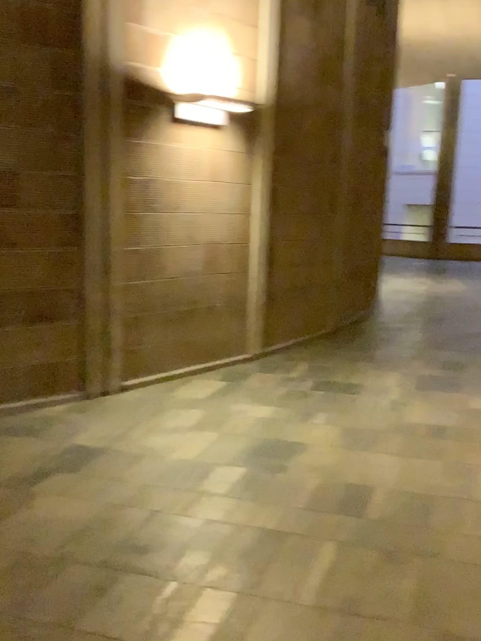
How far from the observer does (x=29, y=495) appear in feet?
12.5

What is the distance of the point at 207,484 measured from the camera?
4.07 m

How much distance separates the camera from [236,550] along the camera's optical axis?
3.27m

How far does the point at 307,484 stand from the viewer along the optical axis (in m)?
4.12

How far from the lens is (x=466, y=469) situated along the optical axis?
4466 millimetres

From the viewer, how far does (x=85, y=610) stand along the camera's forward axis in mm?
2735

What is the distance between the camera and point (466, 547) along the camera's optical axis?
342 centimetres

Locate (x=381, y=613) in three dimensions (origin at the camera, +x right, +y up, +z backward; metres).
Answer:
(0.51, -1.05, -2.79)

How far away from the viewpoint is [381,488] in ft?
13.5

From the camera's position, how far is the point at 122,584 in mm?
2943
